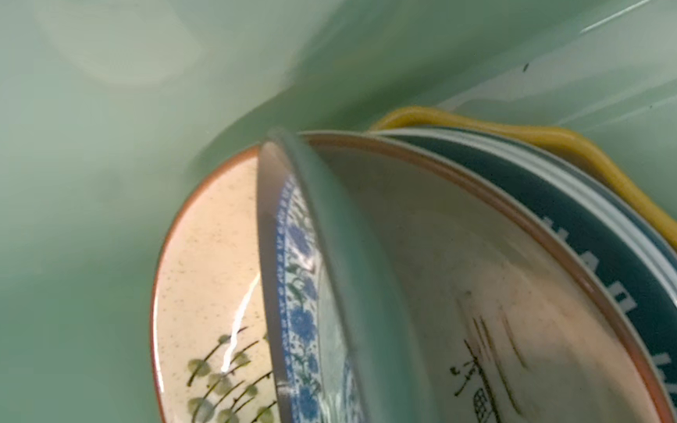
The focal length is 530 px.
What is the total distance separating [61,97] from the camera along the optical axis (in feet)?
0.431

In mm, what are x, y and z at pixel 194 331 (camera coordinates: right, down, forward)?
(-45, 38, 182)

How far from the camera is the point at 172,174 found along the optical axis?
18.0 cm

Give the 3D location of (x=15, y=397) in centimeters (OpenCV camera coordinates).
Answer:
(-9.4, 5.3, 17.2)

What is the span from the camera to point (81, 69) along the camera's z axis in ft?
0.404

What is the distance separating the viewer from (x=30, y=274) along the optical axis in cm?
17.8

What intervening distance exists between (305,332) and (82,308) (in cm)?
8.3

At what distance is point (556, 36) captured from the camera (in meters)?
0.145

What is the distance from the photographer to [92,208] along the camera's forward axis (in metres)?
0.177

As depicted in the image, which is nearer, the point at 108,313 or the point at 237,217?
the point at 237,217

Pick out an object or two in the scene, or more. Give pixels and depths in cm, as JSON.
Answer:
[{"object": "blue-patterned plate", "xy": [309, 391], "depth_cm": 16.0}]

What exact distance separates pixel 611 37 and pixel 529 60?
2.3 centimetres

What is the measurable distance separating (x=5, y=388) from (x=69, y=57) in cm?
10.4

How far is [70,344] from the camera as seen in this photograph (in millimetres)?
186

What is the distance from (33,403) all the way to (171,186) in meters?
0.074

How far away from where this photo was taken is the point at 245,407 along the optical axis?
189mm
